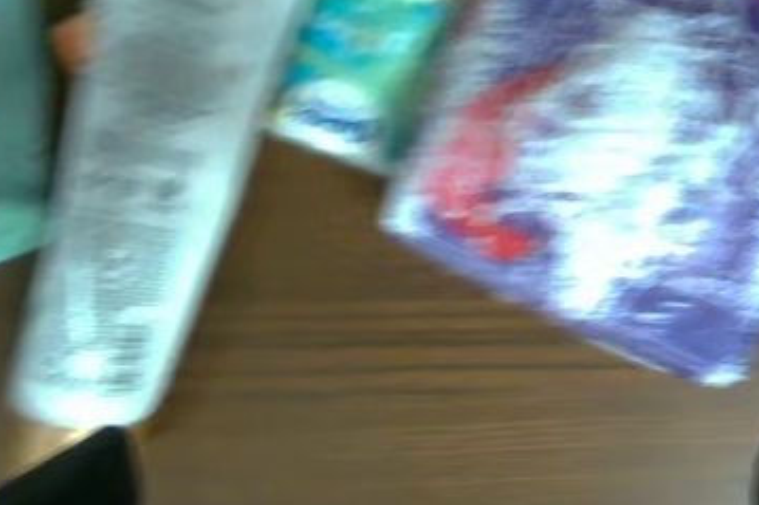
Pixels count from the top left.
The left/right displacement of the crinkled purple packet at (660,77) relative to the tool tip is six centimetres to the right.
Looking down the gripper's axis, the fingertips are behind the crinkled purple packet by thirteen centimetres.
